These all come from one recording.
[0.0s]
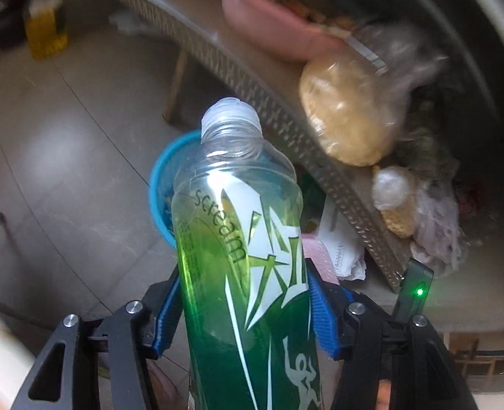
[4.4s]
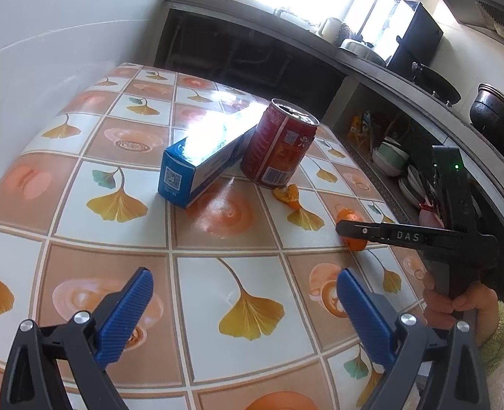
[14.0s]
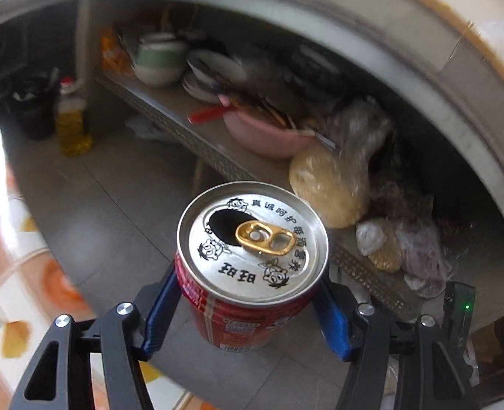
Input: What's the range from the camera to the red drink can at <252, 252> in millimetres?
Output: 91 millimetres
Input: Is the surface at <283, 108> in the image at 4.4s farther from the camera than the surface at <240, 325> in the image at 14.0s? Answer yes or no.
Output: yes
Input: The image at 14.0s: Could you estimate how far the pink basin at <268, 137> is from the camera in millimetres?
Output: 449 millimetres
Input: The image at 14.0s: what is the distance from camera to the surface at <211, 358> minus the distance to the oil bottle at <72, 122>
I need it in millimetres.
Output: -127 millimetres
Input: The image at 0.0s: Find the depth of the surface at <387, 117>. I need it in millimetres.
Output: 268 millimetres
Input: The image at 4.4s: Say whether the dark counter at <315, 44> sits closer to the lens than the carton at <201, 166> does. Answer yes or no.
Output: no
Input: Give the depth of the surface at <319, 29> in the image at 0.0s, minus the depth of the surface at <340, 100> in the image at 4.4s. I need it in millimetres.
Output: -811 millimetres
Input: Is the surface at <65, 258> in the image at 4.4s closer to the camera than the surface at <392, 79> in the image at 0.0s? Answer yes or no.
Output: yes
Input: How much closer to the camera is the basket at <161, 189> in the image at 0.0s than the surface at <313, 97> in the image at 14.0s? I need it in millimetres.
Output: 222 millimetres
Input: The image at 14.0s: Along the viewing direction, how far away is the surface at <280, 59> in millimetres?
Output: 619 millimetres
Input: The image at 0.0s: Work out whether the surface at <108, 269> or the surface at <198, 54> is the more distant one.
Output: the surface at <108, 269>
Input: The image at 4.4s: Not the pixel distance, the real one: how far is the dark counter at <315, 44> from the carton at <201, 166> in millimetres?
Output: 1190 millimetres
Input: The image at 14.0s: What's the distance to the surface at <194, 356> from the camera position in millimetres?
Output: 507 millimetres
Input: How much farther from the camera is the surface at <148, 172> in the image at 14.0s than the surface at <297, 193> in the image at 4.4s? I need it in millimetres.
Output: 560 millimetres
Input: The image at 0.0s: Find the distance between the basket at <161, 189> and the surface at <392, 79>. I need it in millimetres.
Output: 407 millimetres
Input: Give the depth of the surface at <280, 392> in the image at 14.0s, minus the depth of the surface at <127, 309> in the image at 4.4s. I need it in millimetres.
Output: 428 millimetres
